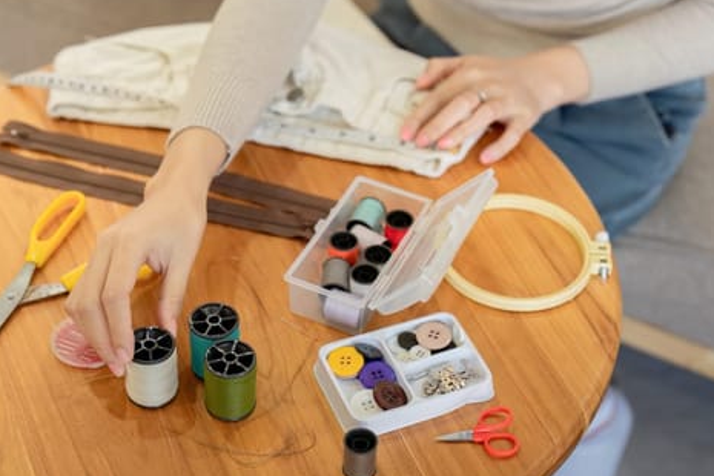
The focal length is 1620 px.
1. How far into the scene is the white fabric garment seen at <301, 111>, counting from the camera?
Depth: 1.48 m.
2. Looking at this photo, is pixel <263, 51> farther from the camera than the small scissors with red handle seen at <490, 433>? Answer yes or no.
yes
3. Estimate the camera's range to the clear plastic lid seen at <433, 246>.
I'd say 1.33 m.
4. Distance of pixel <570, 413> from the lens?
Roughly 1.23 m from the viewpoint.
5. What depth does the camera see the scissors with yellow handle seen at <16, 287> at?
About 1.29 m from the camera.
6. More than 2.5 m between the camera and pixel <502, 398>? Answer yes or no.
no
